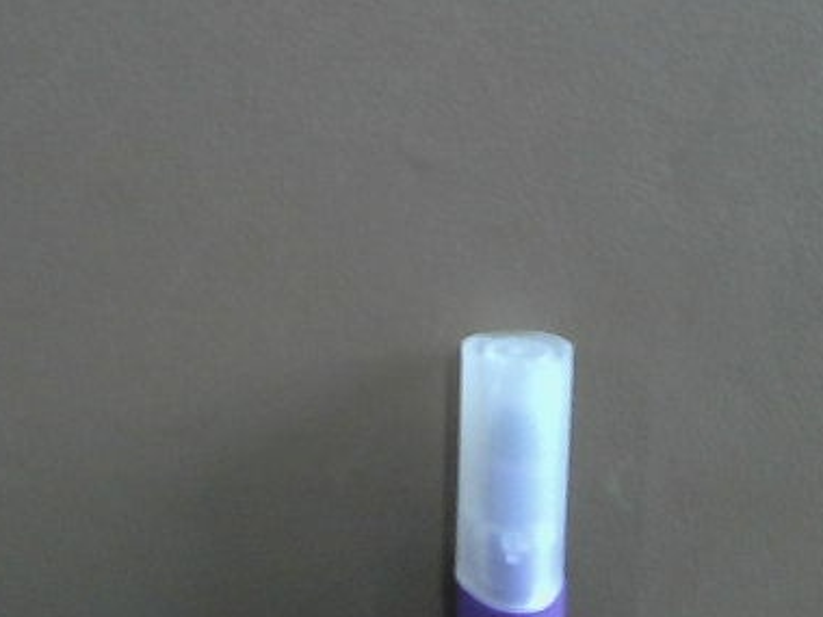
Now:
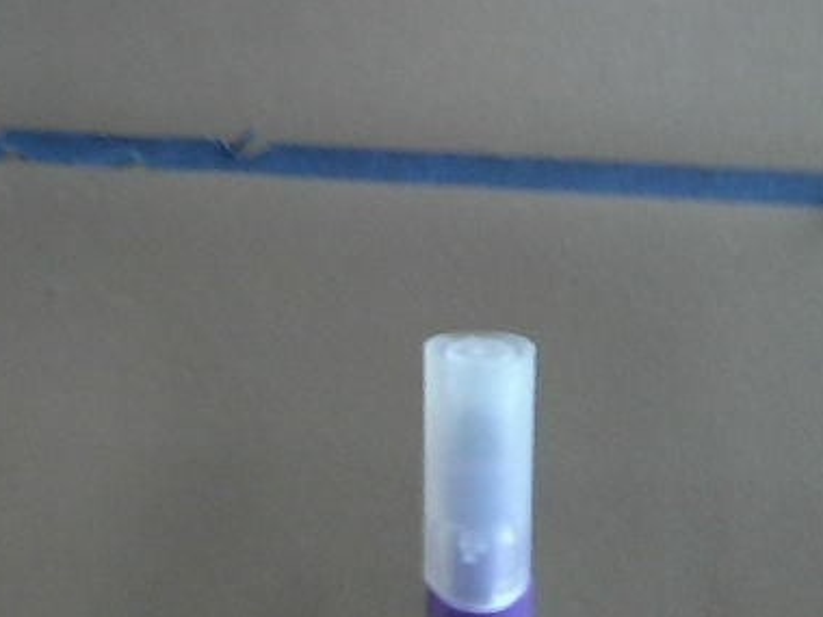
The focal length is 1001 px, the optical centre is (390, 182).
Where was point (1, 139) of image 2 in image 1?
out of view
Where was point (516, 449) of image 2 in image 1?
moved
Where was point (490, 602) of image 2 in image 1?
moved
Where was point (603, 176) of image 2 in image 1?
out of view
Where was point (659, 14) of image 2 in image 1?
out of view
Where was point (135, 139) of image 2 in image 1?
out of view
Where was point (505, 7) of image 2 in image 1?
out of view
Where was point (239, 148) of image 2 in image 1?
out of view
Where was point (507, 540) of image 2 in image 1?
moved
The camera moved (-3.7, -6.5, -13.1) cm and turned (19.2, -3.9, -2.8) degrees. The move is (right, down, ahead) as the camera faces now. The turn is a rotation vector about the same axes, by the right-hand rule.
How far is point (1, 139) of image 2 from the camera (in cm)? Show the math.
Match in image 1: out of view, so can't triangulate
Depth by eye ≈ 29.9 cm
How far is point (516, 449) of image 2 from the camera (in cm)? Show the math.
Match in image 1: it moved, so can't triangulate
Depth by eye ≈ 14.6 cm
